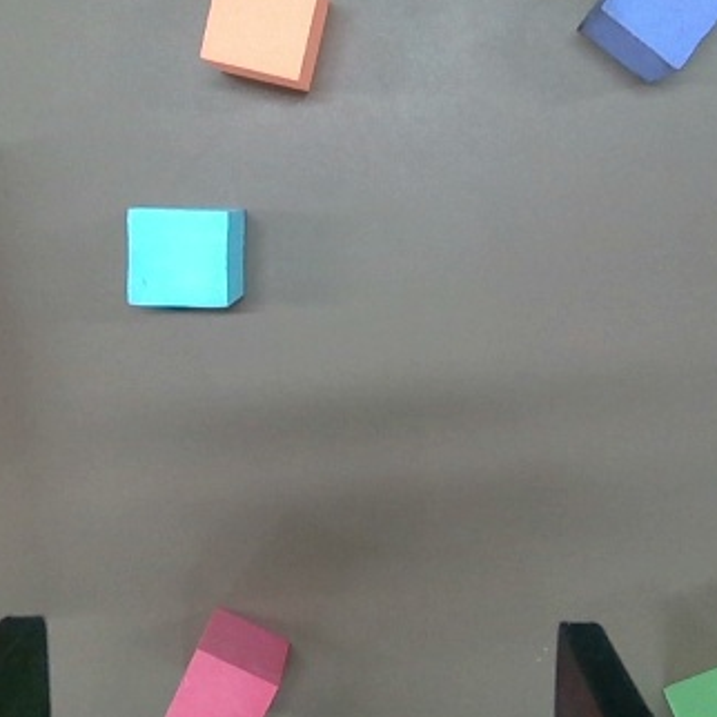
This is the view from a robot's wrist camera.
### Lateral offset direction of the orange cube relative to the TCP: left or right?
left

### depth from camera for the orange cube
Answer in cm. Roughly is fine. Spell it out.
fifty centimetres

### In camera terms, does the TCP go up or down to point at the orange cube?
up

